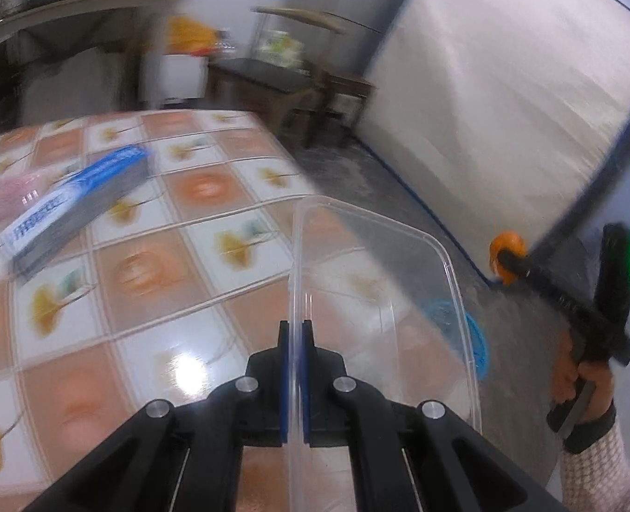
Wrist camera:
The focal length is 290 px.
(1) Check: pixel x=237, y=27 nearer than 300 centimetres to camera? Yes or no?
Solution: yes
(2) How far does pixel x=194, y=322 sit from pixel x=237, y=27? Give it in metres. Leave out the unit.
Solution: 2.222
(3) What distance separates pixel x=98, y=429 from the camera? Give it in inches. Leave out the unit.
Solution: 5.0
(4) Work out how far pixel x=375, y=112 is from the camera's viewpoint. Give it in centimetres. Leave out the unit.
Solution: 162.1
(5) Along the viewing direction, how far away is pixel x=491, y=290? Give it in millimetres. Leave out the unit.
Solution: 1254
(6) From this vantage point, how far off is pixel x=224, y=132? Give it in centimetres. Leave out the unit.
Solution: 41.6
